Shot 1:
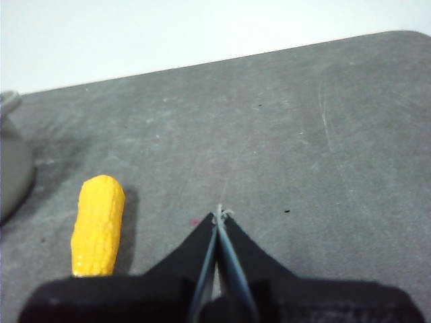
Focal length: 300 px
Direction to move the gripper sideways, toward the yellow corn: left.
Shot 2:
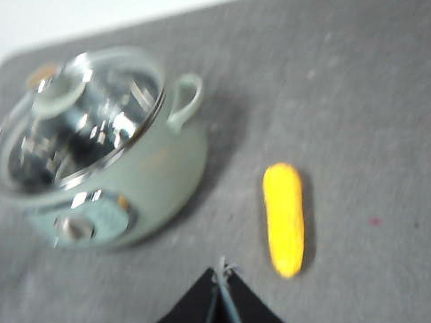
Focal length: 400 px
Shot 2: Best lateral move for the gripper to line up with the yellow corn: right.
